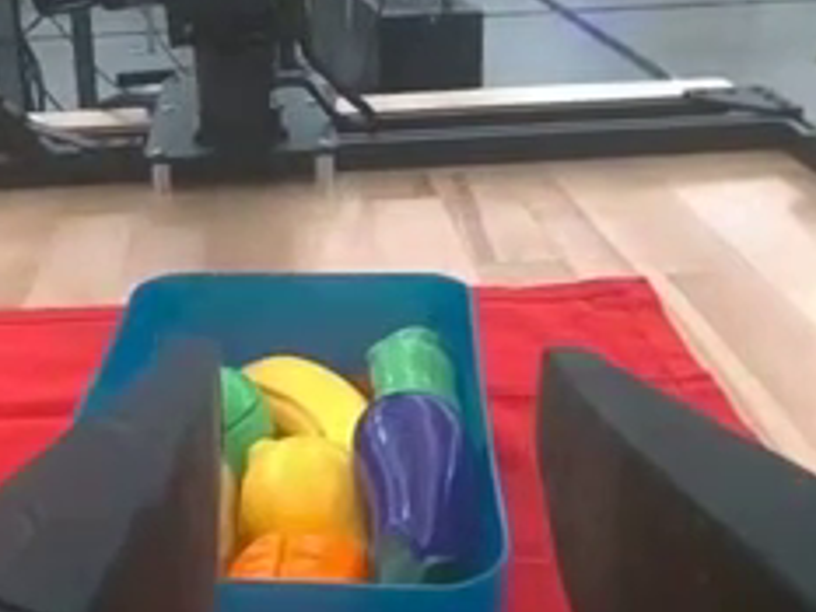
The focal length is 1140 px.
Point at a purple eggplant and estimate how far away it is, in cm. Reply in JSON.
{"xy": [404, 431], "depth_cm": 33.6}
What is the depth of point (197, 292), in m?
0.44
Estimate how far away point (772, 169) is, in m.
0.72
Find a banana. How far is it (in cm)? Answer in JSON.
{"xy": [313, 400], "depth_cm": 41.1}
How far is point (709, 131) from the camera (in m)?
0.76
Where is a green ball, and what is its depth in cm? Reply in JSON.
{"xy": [250, 428], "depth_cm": 39.3}
